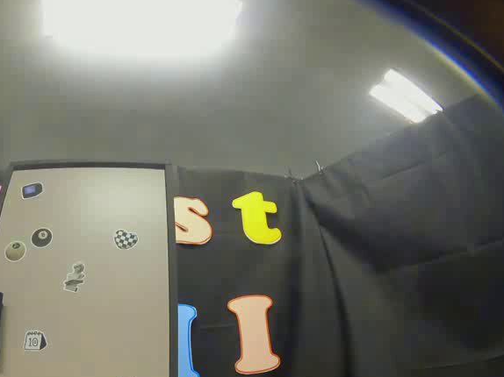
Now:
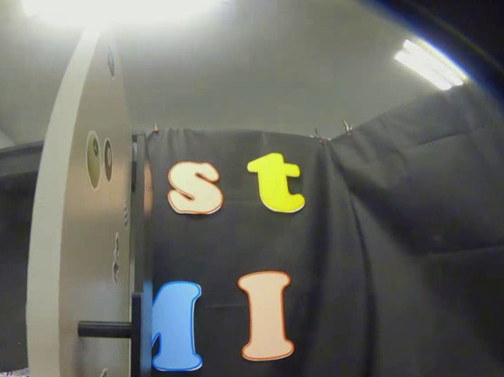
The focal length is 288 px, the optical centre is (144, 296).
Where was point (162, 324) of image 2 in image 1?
hidden
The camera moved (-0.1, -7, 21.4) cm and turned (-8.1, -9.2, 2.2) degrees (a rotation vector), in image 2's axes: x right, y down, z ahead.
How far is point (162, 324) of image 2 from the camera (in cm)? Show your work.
Match in image 1: hidden, so can't triangulate
Depth by eye ≈ 75.6 cm
